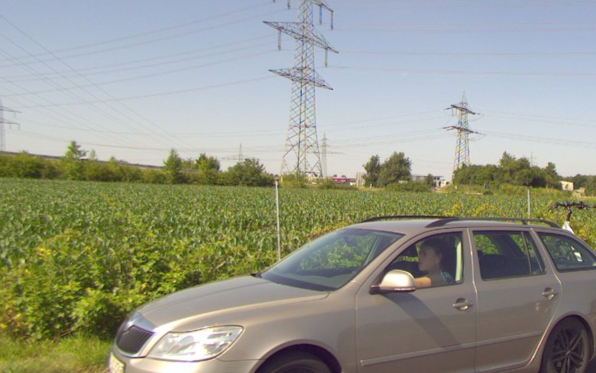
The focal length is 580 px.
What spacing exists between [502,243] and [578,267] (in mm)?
740

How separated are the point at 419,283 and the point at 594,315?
1846 mm

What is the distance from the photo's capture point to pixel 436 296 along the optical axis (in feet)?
13.6

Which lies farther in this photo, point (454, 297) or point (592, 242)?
point (592, 242)

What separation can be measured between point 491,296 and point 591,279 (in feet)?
4.43

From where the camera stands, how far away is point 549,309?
4601 mm

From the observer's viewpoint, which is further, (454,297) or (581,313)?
(581,313)

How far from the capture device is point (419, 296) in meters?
4.05

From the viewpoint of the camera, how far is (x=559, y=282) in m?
4.69

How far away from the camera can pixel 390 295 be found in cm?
403

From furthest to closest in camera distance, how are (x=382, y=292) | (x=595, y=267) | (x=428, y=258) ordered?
(x=428, y=258)
(x=595, y=267)
(x=382, y=292)

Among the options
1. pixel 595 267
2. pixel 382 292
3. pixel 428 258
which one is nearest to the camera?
pixel 382 292

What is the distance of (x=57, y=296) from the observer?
23.0ft

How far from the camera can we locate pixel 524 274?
4548 mm

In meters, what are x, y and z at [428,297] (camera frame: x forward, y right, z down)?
(4.10, 0.95, 0.77)

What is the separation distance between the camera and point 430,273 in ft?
13.8

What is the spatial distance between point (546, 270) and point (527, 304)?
0.46 metres

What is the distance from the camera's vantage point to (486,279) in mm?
4152

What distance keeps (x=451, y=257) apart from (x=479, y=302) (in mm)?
410

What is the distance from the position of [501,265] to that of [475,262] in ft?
2.60

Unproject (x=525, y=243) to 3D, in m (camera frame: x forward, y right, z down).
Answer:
(4.64, 1.92, 0.46)

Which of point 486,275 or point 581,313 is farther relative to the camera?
point 581,313

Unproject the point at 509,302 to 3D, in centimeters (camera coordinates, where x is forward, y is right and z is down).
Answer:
(439, 169, 89)
